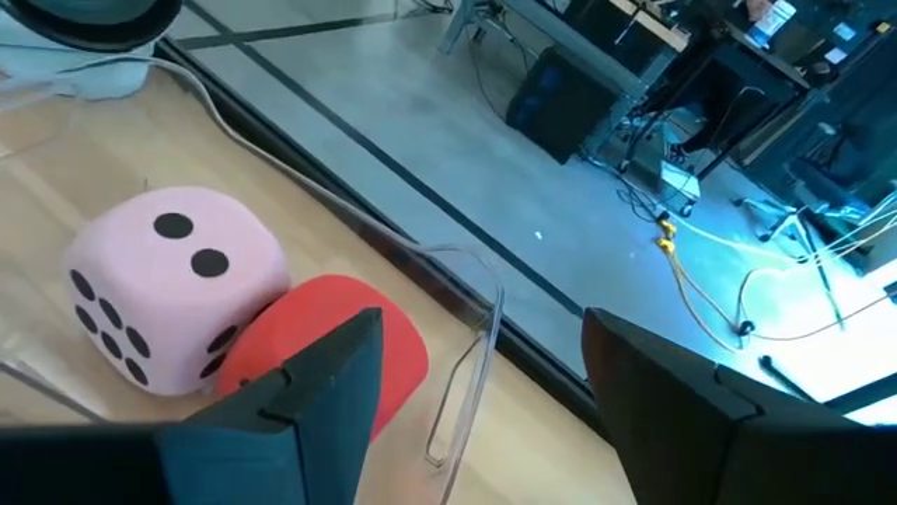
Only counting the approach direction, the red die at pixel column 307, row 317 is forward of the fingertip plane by 9.9 centimetres.
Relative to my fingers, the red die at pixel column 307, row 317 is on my left.
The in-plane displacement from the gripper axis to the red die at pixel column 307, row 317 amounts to 7.8 centimetres left and 5.2 centimetres down.
